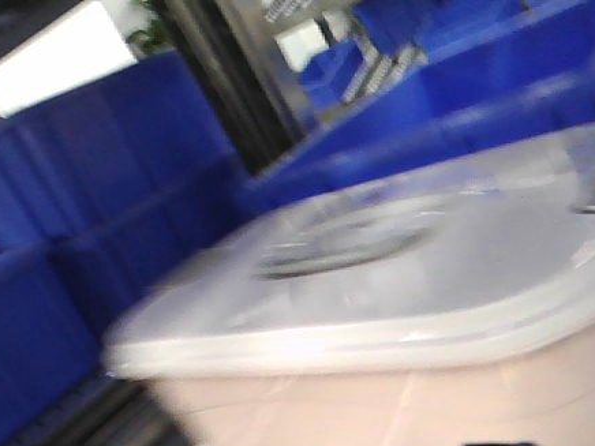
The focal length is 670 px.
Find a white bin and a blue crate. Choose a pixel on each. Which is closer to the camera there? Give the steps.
White bin: at (401, 319), depth ≈ 28.5 cm
Blue crate: at (56, 169), depth ≈ 75.6 cm
Compare the depths: 28.5 < 75.6
Closer to the camera: white bin
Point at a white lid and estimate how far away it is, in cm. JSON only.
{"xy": [553, 262], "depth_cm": 27.0}
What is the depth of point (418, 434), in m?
0.336
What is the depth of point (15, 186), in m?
0.781
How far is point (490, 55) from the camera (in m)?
0.833
